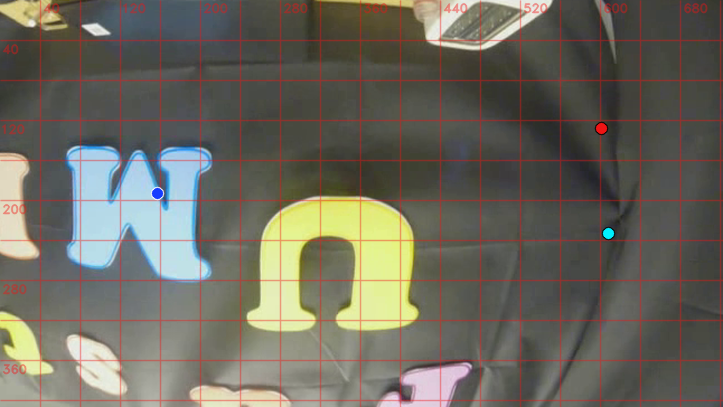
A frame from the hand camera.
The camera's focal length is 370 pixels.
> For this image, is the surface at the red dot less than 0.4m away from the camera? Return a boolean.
False
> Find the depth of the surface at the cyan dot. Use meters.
~0.707m.
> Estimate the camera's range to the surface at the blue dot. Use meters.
~0.658m.
